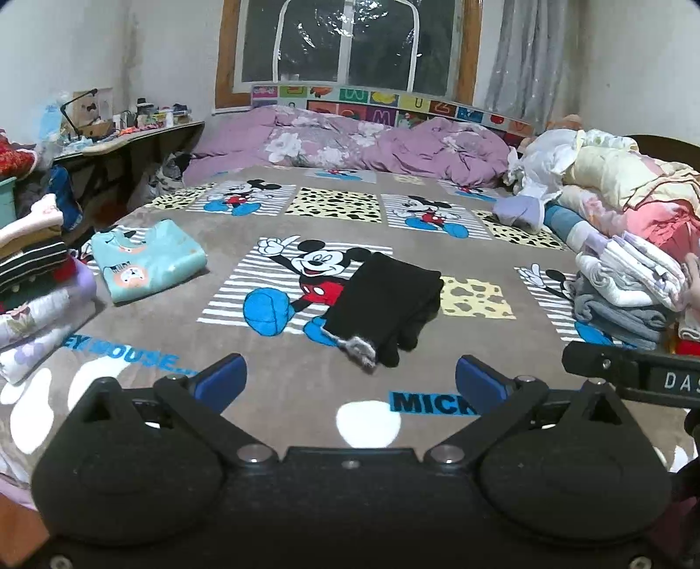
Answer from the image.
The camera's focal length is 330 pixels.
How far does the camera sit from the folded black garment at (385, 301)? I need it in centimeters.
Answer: about 42.4 cm
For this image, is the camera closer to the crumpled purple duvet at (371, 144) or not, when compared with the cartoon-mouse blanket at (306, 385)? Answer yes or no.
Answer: no
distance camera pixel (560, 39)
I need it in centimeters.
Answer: about 122.4 cm
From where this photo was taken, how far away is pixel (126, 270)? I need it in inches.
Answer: about 17.8 in
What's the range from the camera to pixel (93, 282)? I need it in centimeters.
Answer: about 38.1 cm
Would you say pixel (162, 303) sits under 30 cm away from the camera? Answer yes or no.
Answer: no
